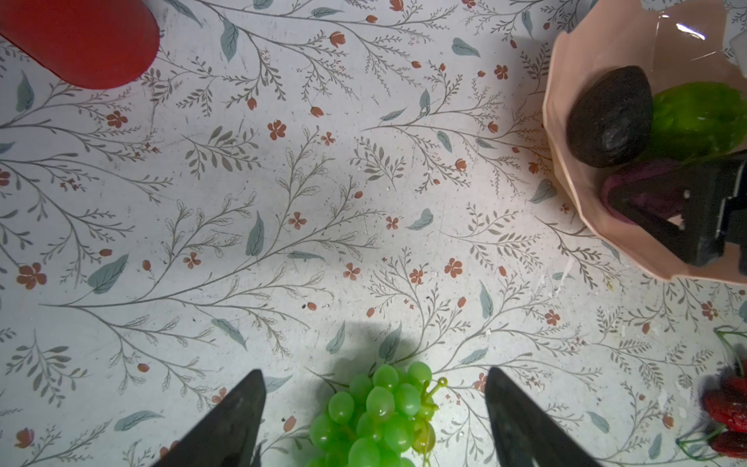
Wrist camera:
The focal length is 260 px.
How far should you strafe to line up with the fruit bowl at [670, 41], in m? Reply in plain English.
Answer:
Measured sideways from the fingers, the position of the fruit bowl is 0.289 m to the right.
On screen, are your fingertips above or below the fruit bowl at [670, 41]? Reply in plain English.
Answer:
In the image, the fingertips are below the fruit bowl at [670, 41].
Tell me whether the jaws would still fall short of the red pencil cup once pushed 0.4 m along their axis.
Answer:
nope
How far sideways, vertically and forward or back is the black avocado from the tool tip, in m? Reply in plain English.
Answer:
The fingertips will meet the black avocado after a gripper-frame move of 0.206 m to the right, 0.070 m up and 0.178 m forward.
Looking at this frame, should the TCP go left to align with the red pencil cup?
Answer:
yep
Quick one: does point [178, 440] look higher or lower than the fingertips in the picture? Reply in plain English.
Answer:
Point [178, 440] is lower in the picture.
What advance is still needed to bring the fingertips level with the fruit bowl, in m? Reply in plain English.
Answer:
Ignoring sideways offset, the fruit bowl is ahead of the fingertips along the gripper's pointing direction by 0.237 m.
